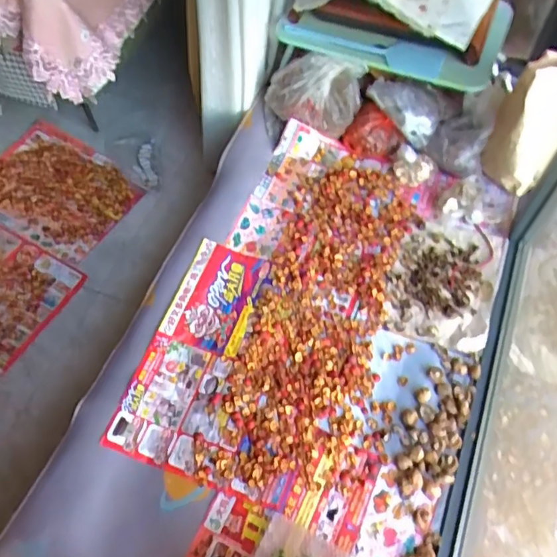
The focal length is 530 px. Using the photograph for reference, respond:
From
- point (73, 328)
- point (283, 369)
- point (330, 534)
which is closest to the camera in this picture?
point (330, 534)

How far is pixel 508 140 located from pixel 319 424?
871mm

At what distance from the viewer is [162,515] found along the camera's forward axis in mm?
1073

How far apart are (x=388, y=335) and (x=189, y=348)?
47.1cm

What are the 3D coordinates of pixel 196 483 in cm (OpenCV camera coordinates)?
(-17.0, 42.7, 109.4)

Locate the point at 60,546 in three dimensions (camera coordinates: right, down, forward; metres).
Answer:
(-0.435, 0.533, 1.047)

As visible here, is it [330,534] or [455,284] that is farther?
[455,284]

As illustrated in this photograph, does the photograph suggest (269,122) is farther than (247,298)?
Yes

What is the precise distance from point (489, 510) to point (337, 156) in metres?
0.957

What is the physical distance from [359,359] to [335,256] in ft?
0.921

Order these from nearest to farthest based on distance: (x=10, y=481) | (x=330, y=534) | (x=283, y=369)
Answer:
(x=330, y=534)
(x=283, y=369)
(x=10, y=481)

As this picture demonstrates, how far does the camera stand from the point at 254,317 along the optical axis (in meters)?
1.274

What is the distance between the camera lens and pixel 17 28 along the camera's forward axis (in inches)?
66.66

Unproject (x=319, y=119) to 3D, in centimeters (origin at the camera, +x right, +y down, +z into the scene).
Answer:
(11.5, -44.2, 145.7)

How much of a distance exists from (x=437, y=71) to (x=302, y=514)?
1160mm

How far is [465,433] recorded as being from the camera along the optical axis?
3.696ft

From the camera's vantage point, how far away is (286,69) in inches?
55.02

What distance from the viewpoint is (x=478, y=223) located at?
1.391 m

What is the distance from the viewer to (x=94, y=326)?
5.248 ft

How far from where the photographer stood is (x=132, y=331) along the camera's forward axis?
1286 millimetres

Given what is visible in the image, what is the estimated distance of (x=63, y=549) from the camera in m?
1.044

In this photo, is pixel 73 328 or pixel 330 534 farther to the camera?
pixel 73 328

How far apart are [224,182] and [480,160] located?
706 mm
